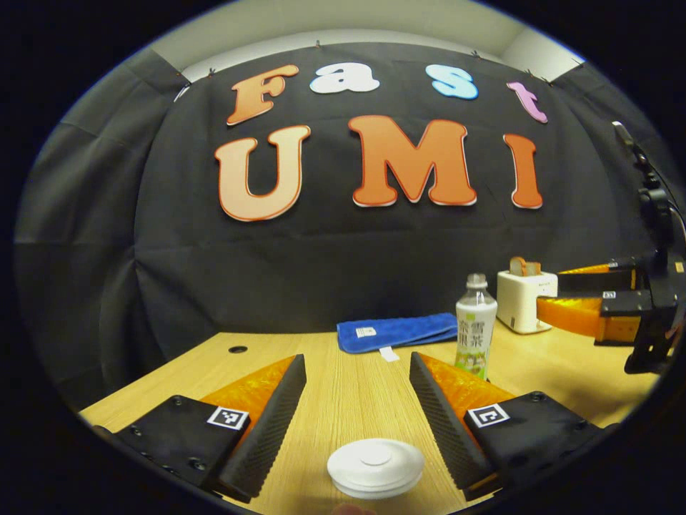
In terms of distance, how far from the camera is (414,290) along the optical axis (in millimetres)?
618

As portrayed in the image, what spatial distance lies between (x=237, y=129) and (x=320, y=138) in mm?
293

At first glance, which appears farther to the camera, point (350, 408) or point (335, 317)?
point (335, 317)

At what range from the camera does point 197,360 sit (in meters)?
0.445

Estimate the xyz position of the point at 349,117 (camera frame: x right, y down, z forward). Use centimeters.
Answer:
(1.4, -47.4, 56.4)

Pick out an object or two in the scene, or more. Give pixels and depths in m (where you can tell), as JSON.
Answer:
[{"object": "white toaster", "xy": [526, 301], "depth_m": 0.412}, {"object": "blue towel", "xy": [396, 332], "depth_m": 0.553}, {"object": "light wood-grain table", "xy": [353, 386], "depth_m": 0.367}, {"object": "teacup", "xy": [375, 469]}, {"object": "water bottle", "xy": [475, 335]}]

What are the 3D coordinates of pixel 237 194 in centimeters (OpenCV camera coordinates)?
(-31.0, -21.0, 59.6)

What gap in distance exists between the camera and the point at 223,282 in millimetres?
623

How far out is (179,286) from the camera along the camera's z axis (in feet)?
1.934

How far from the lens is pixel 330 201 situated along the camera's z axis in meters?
0.596

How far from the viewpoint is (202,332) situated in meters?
0.637

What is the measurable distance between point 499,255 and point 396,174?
1.288ft

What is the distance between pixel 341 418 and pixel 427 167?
2.229 ft

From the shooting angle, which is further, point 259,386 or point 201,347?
point 201,347

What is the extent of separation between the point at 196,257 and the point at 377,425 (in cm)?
67.4

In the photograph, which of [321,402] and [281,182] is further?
[281,182]

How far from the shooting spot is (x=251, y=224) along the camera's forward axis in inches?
23.87

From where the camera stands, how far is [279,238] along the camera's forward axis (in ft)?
2.005
